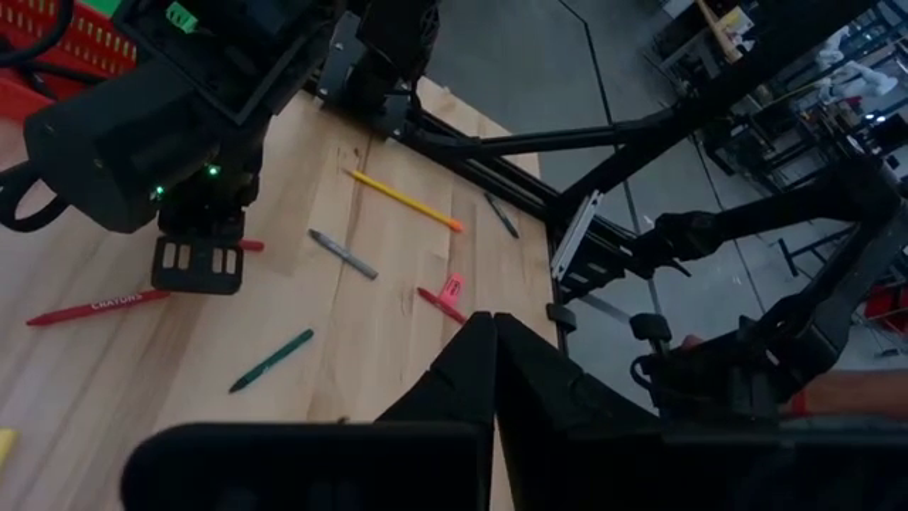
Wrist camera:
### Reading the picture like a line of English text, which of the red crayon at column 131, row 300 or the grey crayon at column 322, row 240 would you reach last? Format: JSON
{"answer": "the grey crayon"}

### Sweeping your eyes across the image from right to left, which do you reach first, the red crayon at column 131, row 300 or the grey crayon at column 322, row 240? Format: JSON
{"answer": "the grey crayon"}

